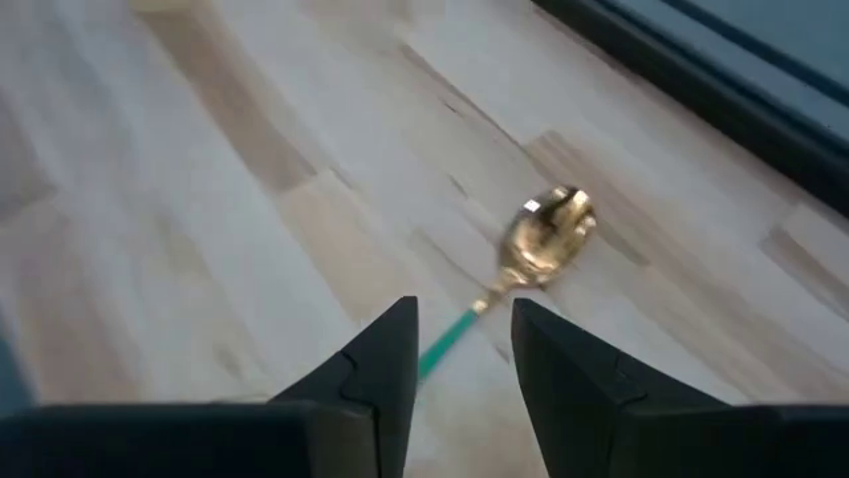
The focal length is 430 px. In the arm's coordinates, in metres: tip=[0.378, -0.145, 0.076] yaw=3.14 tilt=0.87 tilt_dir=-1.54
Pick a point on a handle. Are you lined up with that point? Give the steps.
Handle: pixel (445, 348)
Spot straight below the gripper: (459, 380)
Offset right in the picture ≈ -0.006 m
Offset up in the picture ≈ 0.014 m
Picture right, in the arm's axes = (cos(yaw), sin(yaw)) = (cos(3.14), sin(3.14)) = (-1.000, 0.002)
Picture up, in the arm's axes = (-sin(yaw), cos(yaw)) = (-0.002, -1.000)
Move = offset right * picture right + offset up * picture up = -0.006 * (-1.000, 0.002) + 0.014 * (-0.002, -1.000) = (0.006, -0.014) m
Target = tip + move = (0.378, -0.145) + (0.006, -0.014) = (0.384, -0.159) m
Distance to move = sqrt(0.006^2 + (-0.014)^2) = 0.015 m
Lined up (within 0.02 m)? 0.015 < 0.02, so yes
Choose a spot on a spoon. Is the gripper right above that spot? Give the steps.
Spoon: pixel (547, 231)
Spot straight below the gripper: (459, 380)
Offset right in the picture ≈ 0.043 m
Offset up in the picture ≈ 0.064 m
Picture right, in the arm's axes = (cos(yaw), sin(yaw)) = (cos(3.14), sin(3.14)) = (-1.000, 0.002)
Picture up, in the arm's axes = (-sin(yaw), cos(yaw)) = (-0.002, -1.000)
Move = offset right * picture right + offset up * picture up = 0.043 * (-1.000, 0.002) + 0.064 * (-0.002, -1.000) = (-0.043, -0.064) m
Target = tip + move = (0.378, -0.145) + (-0.043, -0.064) = (0.335, -0.209) m
Distance to move = sqrt((-0.043)^2 + (-0.064)^2) = 0.077 m
Lined up (within 0.02 m)? 0.077 >= 0.02, so no
